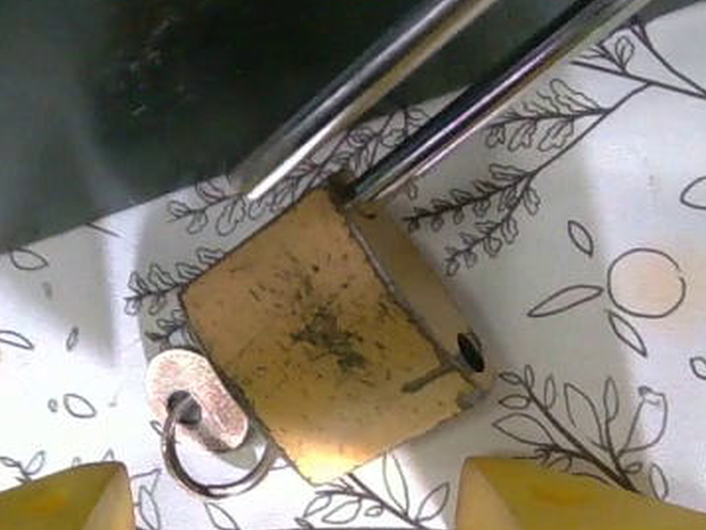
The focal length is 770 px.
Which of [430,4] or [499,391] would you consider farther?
[499,391]

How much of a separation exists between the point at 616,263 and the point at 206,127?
54 millimetres

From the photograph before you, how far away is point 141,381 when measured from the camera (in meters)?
0.108

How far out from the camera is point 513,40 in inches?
3.74

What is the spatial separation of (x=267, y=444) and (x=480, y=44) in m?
0.058

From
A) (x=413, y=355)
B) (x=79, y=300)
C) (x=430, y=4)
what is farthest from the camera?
(x=79, y=300)

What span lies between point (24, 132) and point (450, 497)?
0.220 feet

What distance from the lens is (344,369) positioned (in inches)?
3.53

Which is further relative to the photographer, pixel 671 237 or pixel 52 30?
pixel 671 237

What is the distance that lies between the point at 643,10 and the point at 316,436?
6.9cm

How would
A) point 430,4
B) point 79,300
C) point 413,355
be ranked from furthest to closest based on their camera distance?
point 79,300
point 413,355
point 430,4

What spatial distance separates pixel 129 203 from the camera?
0.359ft

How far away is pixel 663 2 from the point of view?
100mm

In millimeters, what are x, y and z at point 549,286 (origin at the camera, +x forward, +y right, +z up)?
(101, 25, -3)

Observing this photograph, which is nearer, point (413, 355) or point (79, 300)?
point (413, 355)

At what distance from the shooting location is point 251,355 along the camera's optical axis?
0.303ft

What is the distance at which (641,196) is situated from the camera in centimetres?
10.1

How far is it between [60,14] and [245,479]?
0.065 metres

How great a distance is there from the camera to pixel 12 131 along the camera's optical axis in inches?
3.15

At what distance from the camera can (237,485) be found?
0.104 meters

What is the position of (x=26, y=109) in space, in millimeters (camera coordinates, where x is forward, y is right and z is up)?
(76, -34, 16)

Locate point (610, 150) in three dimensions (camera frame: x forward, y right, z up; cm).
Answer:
(10.2, 3.3, 1.5)
